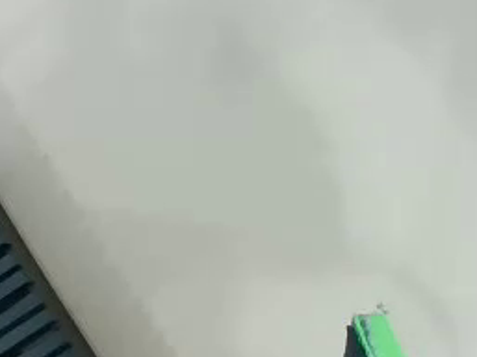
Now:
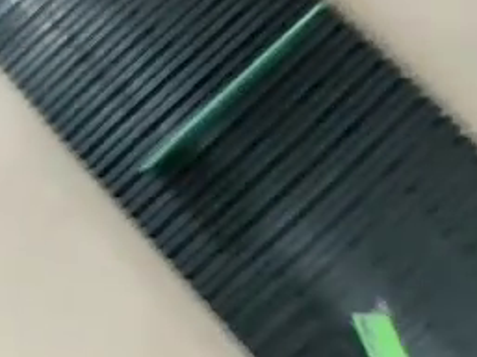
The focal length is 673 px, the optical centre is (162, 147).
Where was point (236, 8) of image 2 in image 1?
out of view
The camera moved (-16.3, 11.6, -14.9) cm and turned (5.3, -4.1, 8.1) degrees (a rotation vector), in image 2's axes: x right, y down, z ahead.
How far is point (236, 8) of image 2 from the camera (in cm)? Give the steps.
Match in image 1: out of view, so can't triangulate
Estimated depth ≈ 40.3 cm
